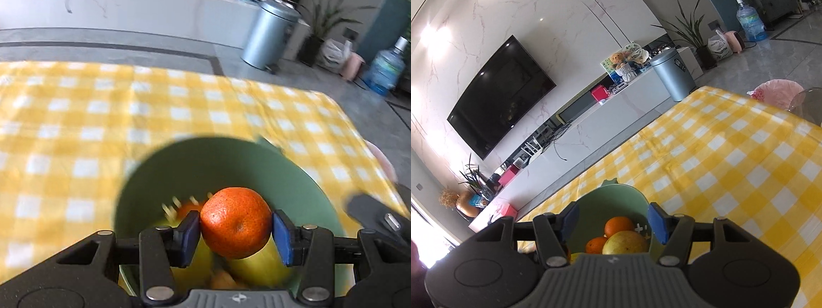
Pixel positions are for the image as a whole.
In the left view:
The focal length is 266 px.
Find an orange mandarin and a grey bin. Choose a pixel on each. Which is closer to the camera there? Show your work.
Orange mandarin: pixel (235, 222), depth ≈ 13.0 cm
Grey bin: pixel (268, 37), depth ≈ 139.1 cm
Comparison: 13.0 < 139.1
Answer: orange mandarin
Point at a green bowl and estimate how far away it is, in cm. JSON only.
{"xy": [209, 165], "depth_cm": 26.0}
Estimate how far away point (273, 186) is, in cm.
27.6
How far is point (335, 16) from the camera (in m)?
1.670
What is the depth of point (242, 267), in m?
0.211
